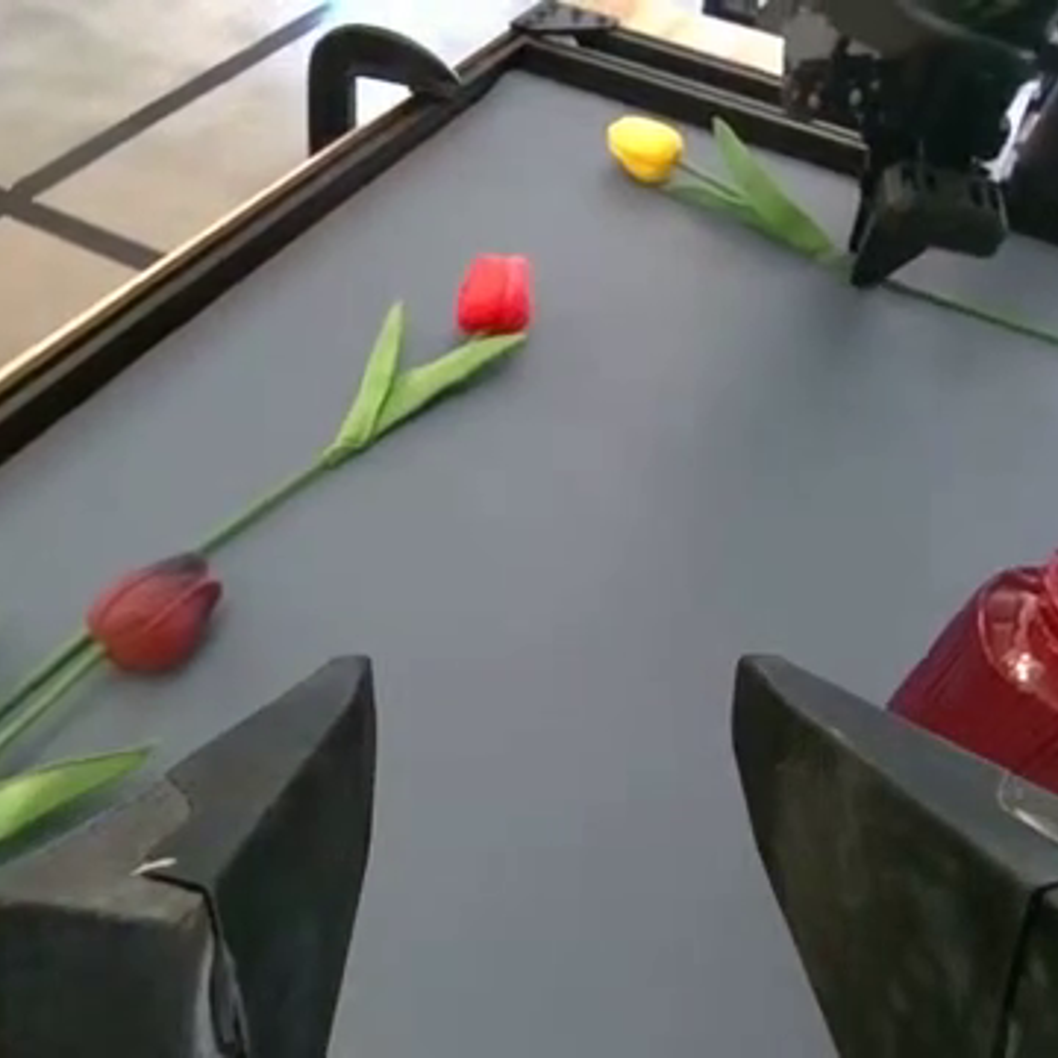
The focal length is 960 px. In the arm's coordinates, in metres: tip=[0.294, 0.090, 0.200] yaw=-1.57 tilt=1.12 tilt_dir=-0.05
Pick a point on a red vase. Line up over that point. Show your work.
Red vase: at (1041, 686)
Where the gripper would land: below the picture
Error right in the picture: about 0.138 m
Error up in the picture: about 0.071 m
Picture right, in the arm's axes = (cos(yaw), sin(yaw)) = (cos(-1.57), sin(-1.57)) = (0.001, -1.000)
Picture up, in the arm's axes = (-sin(yaw), cos(yaw)) = (1.000, 0.001)
Move = error right * picture right + error up * picture up = 0.138 * (0.001, -1.000) + 0.071 * (1.000, 0.001) = (0.071, -0.138) m
New position = tip + move = (0.294, 0.090) + (0.071, -0.138) = (0.365, -0.048) m
Distance to move = sqrt(0.071^2 + (-0.138)^2) = 0.155 m
Lined up already (within 0.02 m)? 0.155 >= 0.02, so no
